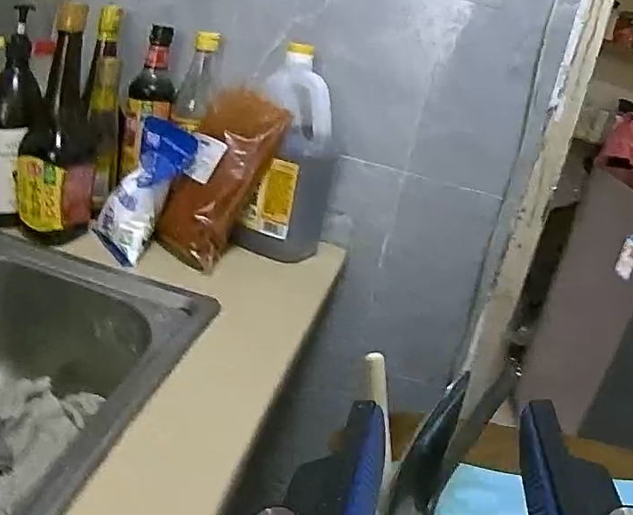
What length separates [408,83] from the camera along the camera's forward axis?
65.7 centimetres

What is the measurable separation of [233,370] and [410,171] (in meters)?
0.37

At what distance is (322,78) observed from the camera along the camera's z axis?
0.62 m

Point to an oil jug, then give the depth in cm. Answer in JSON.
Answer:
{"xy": [289, 177], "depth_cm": 62.5}

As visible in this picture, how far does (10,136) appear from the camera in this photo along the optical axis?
0.56m

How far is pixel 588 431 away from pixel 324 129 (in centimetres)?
102.5

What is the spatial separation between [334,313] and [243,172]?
0.27 metres

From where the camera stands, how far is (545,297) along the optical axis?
1612mm

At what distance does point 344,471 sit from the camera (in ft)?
0.31

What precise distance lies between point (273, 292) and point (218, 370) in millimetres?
160

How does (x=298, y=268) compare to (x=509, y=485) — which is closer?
(x=509, y=485)

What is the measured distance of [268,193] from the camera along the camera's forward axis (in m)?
0.64

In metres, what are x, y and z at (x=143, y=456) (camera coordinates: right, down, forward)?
(-0.123, 0.131, 0.343)

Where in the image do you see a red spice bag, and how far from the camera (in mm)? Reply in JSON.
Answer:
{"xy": [222, 177], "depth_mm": 606}

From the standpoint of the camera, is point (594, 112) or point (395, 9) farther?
point (594, 112)

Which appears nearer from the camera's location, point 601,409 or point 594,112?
point 601,409

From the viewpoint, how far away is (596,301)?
1228 millimetres

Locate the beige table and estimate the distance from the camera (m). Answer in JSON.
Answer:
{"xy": [231, 390], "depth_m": 0.428}

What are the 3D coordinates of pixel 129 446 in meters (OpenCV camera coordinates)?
(-0.135, 0.125, 0.348)

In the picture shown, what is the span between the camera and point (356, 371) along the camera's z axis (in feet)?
2.67

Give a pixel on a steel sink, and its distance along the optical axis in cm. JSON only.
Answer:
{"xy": [0, 337], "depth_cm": 56.5}
